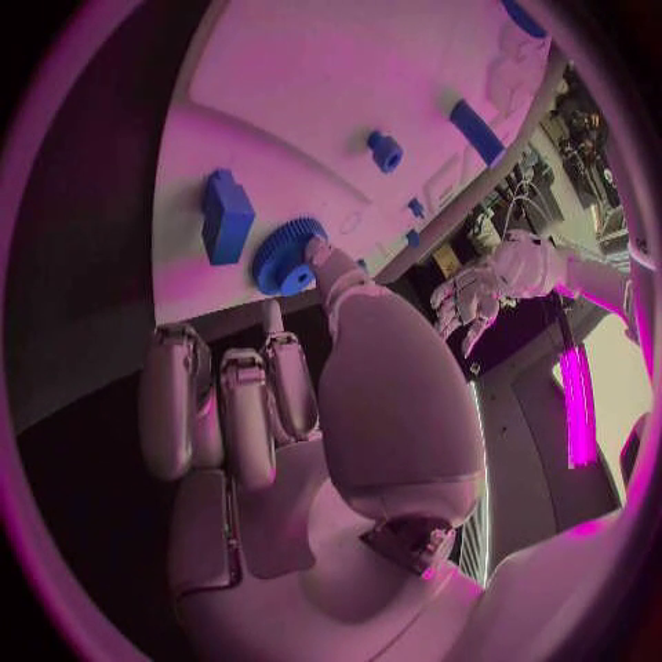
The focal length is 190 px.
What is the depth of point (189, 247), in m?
0.076
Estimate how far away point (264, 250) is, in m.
0.110
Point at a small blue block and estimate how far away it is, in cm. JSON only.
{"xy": [228, 210], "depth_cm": 5.2}
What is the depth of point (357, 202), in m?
0.137
